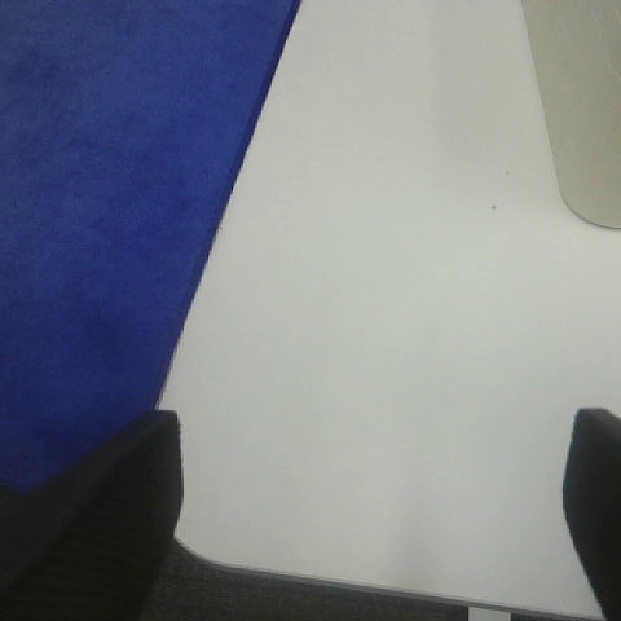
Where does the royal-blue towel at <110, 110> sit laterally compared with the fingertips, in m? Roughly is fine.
About 0.17 metres to the left.
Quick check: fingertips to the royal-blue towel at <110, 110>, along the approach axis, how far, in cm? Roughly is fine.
36 centimetres or so.
